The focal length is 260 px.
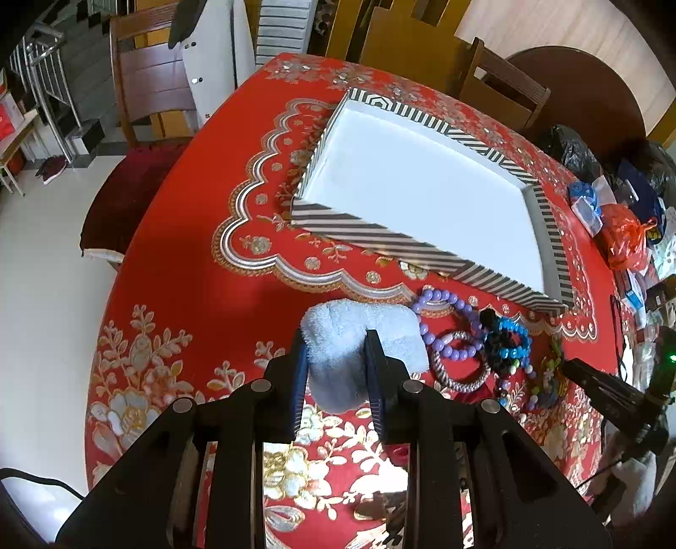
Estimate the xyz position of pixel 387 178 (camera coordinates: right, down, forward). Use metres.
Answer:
(0.055, -0.103, 0.257)

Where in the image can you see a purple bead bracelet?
[444, 295]

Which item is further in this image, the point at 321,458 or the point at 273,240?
the point at 273,240

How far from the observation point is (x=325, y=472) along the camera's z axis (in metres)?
0.139

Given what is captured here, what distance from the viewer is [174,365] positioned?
0.148m

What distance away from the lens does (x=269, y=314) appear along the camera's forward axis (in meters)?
0.178

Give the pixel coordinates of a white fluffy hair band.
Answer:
[359, 333]

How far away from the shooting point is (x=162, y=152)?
0.609m

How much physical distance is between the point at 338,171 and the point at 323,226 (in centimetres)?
8.3

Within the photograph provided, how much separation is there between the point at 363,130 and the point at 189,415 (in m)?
0.330

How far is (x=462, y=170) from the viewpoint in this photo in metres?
0.302

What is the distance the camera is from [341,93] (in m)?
0.331

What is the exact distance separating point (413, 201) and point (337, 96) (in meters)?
0.220

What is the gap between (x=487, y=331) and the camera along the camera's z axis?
188 millimetres

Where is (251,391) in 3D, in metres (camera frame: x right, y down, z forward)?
(-0.026, 0.036, 0.074)

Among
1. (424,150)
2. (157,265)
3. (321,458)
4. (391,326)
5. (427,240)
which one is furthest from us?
(424,150)

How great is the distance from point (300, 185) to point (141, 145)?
839 millimetres

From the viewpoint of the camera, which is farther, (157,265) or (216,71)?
(216,71)

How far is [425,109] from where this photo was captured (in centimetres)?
37.2
